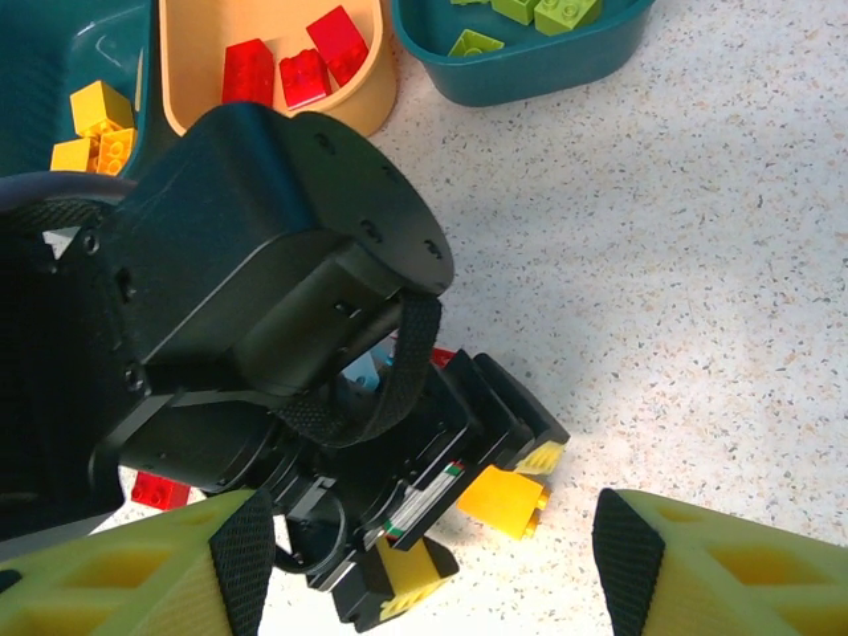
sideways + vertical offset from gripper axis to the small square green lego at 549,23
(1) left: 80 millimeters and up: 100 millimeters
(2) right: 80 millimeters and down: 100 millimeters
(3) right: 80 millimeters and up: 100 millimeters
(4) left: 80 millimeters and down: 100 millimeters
3
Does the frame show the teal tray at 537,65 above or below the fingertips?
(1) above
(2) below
1
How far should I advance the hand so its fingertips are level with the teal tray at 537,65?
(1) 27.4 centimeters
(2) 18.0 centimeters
1
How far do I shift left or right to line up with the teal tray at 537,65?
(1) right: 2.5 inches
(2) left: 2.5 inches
1
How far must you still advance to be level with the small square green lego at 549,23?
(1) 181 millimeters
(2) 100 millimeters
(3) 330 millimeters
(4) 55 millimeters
3
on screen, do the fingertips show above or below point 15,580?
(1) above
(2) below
1
